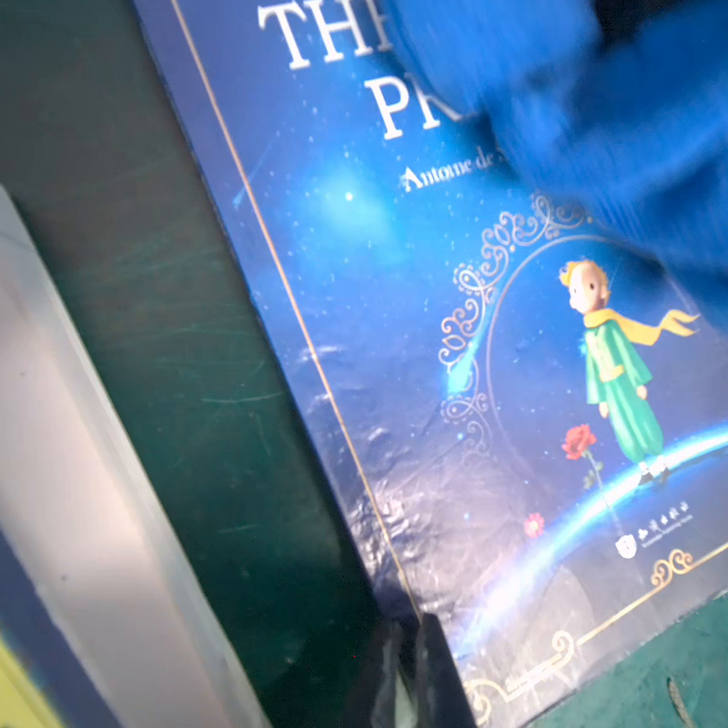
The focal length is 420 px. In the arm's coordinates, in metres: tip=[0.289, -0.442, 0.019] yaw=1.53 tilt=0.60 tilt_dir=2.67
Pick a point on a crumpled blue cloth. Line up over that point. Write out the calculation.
Crumpled blue cloth: at (722, 150)
Spot straight below the gripper: (413, 603)
Error right in the picture ≈ 0.049 m
Error up in the picture ≈ 0.088 m
Picture right, in the arm's axes = (cos(yaw), sin(yaw)) = (cos(1.53), sin(1.53)) = (0.041, 0.999)
Picture up, in the arm's axes = (-sin(yaw), cos(yaw)) = (-0.999, 0.041)
Move = error right × picture right + error up × picture up = 0.049 × (0.041, 0.999) + 0.088 × (-0.999, 0.041) = (-0.086, 0.053) m
Target = tip + move = (0.289, -0.442) + (-0.086, 0.053) = (0.203, -0.389) m
Distance to move = √((-0.086)² + 0.053²) = 0.101 m
Lined up to begin with (within 0.02 m)? 0.101 ≥ 0.02, so no
